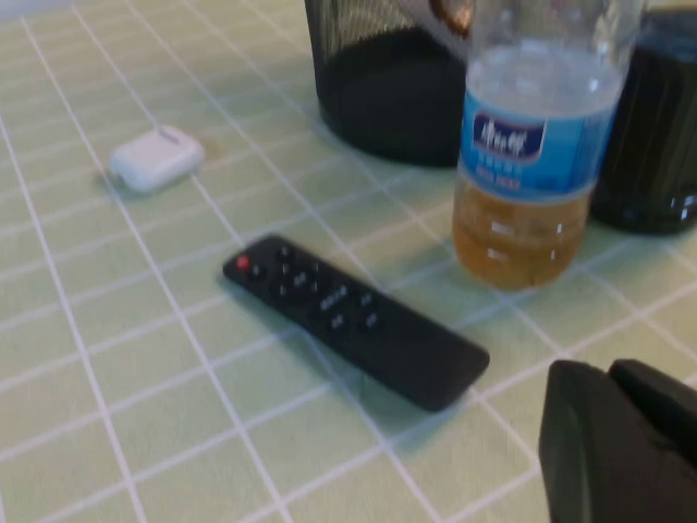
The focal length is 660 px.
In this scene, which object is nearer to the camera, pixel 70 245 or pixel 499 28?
pixel 499 28

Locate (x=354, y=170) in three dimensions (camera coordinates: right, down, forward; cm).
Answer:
(0.6, -6.4, 41.8)

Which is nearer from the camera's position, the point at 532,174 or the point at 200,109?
the point at 532,174

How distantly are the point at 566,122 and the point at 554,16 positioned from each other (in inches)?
1.66

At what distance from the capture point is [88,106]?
49.7 centimetres

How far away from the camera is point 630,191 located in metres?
0.347

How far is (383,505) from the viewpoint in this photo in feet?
0.832

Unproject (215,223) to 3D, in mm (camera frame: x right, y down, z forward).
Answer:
(-76, -28, 385)

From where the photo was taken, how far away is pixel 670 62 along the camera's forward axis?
0.296 meters

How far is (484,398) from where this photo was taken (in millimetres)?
287

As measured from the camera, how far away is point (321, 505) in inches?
10.03

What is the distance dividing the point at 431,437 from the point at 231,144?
26.0 cm

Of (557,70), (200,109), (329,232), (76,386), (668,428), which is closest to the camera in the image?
(668,428)

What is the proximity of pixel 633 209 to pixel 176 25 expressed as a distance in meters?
0.435

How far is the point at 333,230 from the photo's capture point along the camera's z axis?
0.376m

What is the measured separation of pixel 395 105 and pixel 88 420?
28.8 centimetres

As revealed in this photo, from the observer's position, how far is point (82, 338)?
32.5 centimetres

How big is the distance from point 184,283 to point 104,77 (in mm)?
264

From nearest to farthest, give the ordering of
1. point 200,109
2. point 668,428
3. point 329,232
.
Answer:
point 668,428 < point 329,232 < point 200,109

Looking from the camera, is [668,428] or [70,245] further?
[70,245]

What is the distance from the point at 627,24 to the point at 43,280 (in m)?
0.304

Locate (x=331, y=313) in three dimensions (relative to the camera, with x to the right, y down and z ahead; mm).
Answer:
(-6, 20, 307)

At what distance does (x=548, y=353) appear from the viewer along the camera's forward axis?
0.303 metres
